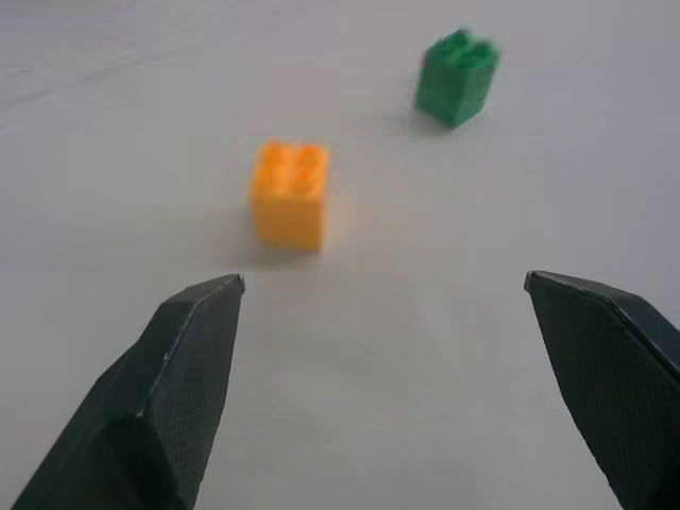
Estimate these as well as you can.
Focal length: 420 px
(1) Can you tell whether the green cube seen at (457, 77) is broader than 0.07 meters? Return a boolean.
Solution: False
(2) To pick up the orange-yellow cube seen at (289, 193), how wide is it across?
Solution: About 2.9 centimeters
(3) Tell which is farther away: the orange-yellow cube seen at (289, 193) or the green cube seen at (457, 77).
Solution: The green cube
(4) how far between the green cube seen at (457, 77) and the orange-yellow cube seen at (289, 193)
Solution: About 11.4 centimeters
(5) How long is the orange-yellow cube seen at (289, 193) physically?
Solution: About 4.5 centimeters
